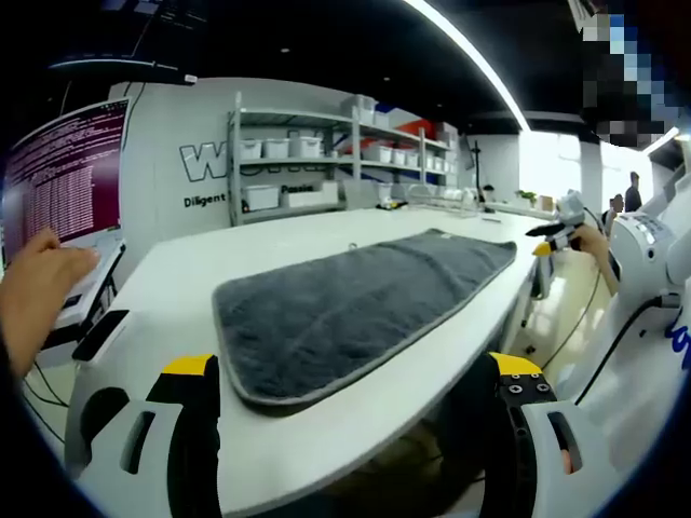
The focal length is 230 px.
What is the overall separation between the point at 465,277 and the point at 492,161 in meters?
6.245

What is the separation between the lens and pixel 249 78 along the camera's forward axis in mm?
2145

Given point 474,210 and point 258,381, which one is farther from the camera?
point 474,210

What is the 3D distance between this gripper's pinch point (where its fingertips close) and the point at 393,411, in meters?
0.091

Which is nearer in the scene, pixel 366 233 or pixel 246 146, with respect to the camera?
pixel 366 233

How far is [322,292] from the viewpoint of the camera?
358mm

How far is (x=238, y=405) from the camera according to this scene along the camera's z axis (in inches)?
6.04

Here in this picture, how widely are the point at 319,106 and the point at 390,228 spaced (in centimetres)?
301.6

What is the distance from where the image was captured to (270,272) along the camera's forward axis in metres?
0.451

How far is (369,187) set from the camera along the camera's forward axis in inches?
108.71

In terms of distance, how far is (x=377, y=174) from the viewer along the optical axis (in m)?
3.856

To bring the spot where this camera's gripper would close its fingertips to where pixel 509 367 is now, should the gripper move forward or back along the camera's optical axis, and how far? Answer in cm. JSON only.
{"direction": "back", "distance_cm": 4.4}

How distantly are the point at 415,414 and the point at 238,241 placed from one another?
31.62 inches

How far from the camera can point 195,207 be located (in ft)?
7.325

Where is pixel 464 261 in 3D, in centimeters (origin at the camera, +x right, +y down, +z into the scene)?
(25.9, 0.9, 47.5)

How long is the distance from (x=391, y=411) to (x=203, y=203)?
2892mm

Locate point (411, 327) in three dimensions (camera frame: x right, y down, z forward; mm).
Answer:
(75, 85, 263)

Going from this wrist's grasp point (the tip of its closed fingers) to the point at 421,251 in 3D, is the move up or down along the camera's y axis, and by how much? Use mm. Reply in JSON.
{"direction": "up", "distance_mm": 65}

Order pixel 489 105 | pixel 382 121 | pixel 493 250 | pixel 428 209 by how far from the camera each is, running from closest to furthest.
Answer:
pixel 493 250 → pixel 428 209 → pixel 382 121 → pixel 489 105

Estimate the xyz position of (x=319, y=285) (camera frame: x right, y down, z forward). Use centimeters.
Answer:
(-5.3, 4.7, 38.6)

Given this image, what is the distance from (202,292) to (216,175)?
2.578 m

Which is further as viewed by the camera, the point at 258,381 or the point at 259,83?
the point at 259,83

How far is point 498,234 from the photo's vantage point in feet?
2.566

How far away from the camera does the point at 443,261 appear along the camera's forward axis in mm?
477

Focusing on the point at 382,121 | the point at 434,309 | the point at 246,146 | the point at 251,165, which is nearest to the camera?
the point at 434,309

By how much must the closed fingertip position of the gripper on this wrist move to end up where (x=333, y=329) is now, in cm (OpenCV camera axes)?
(-1.8, 3.5, 13.8)

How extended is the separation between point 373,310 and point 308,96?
11.557ft
